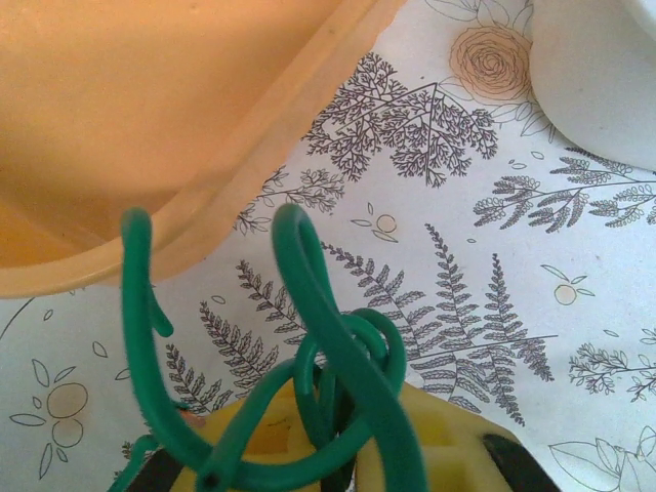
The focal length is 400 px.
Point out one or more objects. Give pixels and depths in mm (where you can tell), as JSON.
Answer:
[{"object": "orange tray", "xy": [154, 103], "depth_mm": 155}, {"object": "white tray", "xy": [605, 72], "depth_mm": 125}, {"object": "pale tablecloth", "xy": [513, 256], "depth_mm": 153}, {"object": "green cable", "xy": [308, 297]}]

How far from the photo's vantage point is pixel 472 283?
0.149 metres

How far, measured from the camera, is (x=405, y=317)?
145 millimetres

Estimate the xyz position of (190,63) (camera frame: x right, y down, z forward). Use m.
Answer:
(-0.057, -0.074, 0.160)

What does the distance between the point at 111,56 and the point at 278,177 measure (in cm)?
8.4

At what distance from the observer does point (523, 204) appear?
159 mm

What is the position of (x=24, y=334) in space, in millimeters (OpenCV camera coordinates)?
(-105, 30, 134)

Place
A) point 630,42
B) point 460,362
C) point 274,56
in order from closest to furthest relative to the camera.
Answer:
point 630,42, point 460,362, point 274,56

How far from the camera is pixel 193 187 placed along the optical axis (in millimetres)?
82

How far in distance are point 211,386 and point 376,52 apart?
0.488 ft

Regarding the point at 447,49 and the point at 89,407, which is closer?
the point at 89,407

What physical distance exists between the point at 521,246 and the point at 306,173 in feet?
0.288

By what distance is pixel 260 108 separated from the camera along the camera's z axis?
8.8cm

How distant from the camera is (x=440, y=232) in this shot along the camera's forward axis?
153 millimetres

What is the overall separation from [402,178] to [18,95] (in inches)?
5.95

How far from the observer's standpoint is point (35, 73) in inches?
6.08

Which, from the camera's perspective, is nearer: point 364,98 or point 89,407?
point 89,407

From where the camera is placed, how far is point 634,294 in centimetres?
15.3
